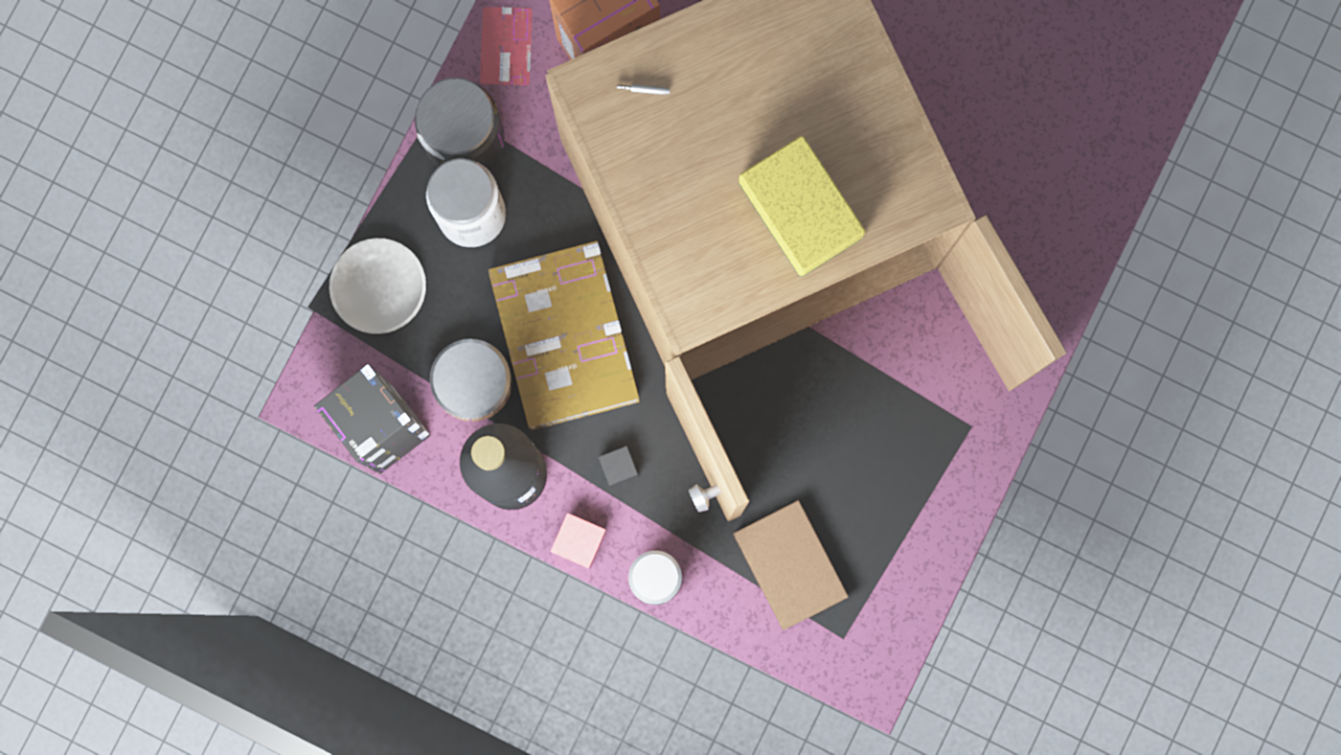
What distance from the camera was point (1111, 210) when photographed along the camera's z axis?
92.42 inches

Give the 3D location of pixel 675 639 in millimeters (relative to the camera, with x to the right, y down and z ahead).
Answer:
(7, 353, 2921)

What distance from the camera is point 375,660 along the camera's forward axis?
9.575 feet

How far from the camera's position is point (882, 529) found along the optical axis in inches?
90.89

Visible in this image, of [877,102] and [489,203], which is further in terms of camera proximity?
[489,203]

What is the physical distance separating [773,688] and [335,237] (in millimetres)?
858

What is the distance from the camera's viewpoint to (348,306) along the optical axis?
7.635 feet

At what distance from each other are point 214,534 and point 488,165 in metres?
0.858

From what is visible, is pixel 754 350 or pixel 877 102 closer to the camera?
pixel 877 102

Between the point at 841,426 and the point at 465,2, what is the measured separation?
101.9 cm

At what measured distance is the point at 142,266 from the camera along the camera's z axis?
2.980m

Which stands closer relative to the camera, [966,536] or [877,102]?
[877,102]

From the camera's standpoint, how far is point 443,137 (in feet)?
7.390

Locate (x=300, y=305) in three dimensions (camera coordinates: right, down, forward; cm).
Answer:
(-50.7, -9.9, 297.3)

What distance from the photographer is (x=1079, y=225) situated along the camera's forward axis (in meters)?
2.346

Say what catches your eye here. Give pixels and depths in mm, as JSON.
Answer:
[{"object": "card", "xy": [506, 46], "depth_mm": 2368}]

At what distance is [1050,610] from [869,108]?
3.526 feet

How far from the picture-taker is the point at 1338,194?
2.988 m
